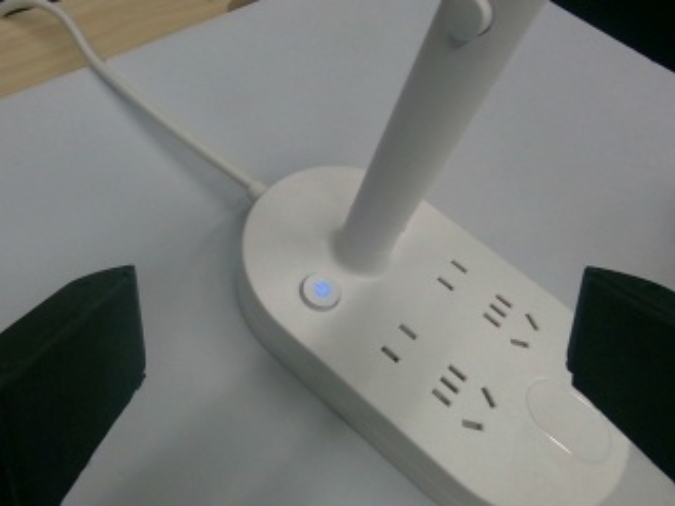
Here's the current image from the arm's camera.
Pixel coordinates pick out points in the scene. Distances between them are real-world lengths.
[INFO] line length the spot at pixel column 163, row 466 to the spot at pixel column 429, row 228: 14.9 cm
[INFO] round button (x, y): column 323, row 287
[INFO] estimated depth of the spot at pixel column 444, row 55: 11.4 cm
